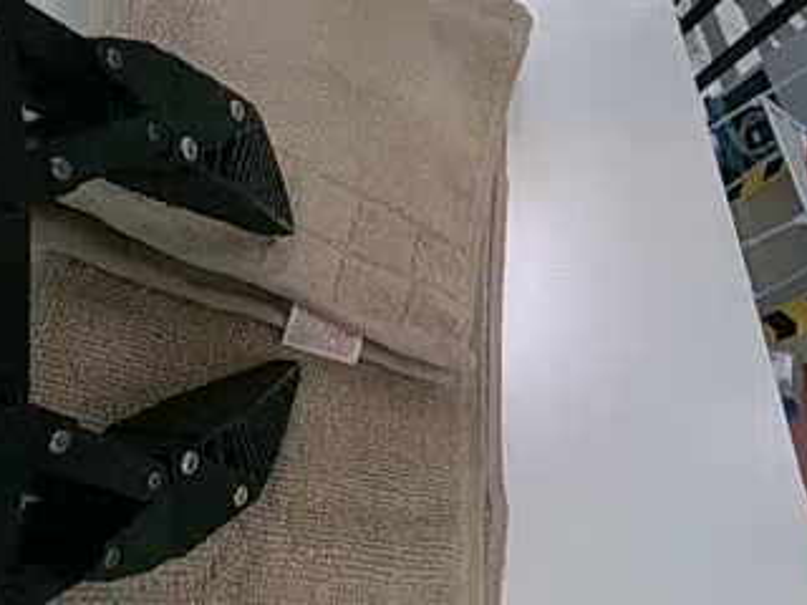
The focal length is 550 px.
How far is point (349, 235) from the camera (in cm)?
22.9
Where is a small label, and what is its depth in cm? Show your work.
Location: (324, 339)
Opposite edges: (286, 323), (362, 349)
Size in the image = sqrt((362 - 286)^2 + (349 - 323)^2) = 80 px
True size ≈ 3.0 cm
Distance from the camera = focal length * true size / size in the image = 550 * 3.0 / 80 = 20.6 cm
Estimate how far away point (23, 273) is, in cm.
9.9
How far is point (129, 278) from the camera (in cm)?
17.3
